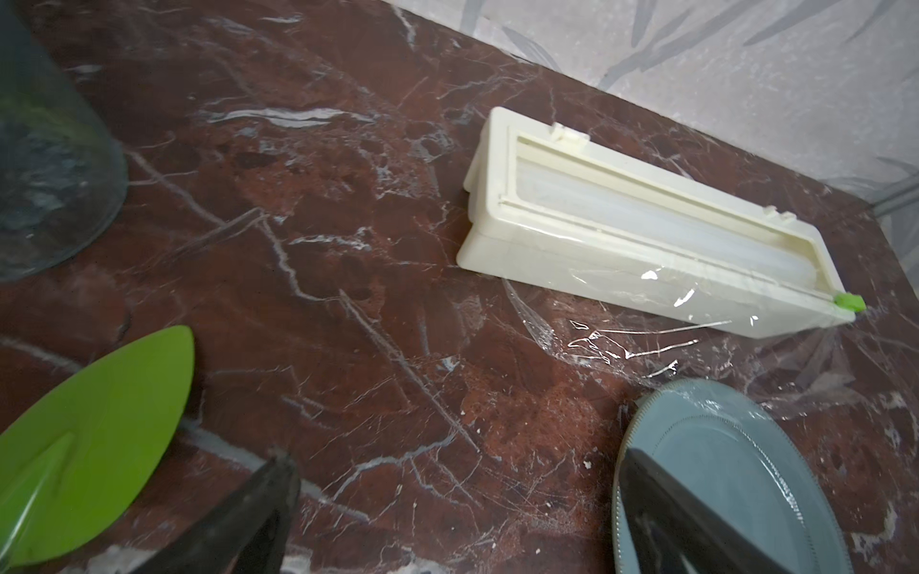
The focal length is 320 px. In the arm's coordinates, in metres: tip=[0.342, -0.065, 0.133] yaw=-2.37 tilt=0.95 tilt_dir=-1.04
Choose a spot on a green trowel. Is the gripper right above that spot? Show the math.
Green trowel: at (81, 451)
Going straight down, the gripper lands at: (395, 457)
Error right in the image ≈ -0.142 m
Error up in the image ≈ 0.004 m
Image right, in the arm's axes = (cos(yaw), sin(yaw)) = (cos(-2.37), sin(-2.37)) = (-0.717, -0.697)
Image up, in the arm's axes = (-sin(yaw), cos(yaw)) = (0.697, -0.717)
Move = error right · image right + error up · image up = -0.142 · (-0.717, -0.697) + 0.004 · (0.697, -0.717) = (0.105, 0.096) m
Target = tip + move = (0.342, -0.065) + (0.105, 0.096) = (0.447, 0.031) m
Length of the move = √(0.105² + 0.096²) = 0.142 m
Lined up (within 0.02 m)? 0.142 ≥ 0.02, so no
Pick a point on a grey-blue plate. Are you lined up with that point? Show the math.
Grey-blue plate: at (706, 433)
Going straight down, the gripper lands at: (395, 457)
Error right in the image ≈ 0.250 m
Error up in the image ≈ 0.015 m
Image right, in the arm's axes = (cos(yaw), sin(yaw)) = (cos(-2.37), sin(-2.37)) = (-0.717, -0.697)
Image up, in the arm's axes = (-sin(yaw), cos(yaw)) = (0.697, -0.717)
Move = error right · image right + error up · image up = 0.250 · (-0.717, -0.697) + 0.015 · (0.697, -0.717) = (-0.169, -0.185) m
Target = tip + move = (0.342, -0.065) + (-0.169, -0.185) = (0.173, -0.250) m
Length of the move = √((-0.169)² + (-0.185)²) = 0.251 m
Lined up (within 0.02 m)? 0.251 ≥ 0.02, so no
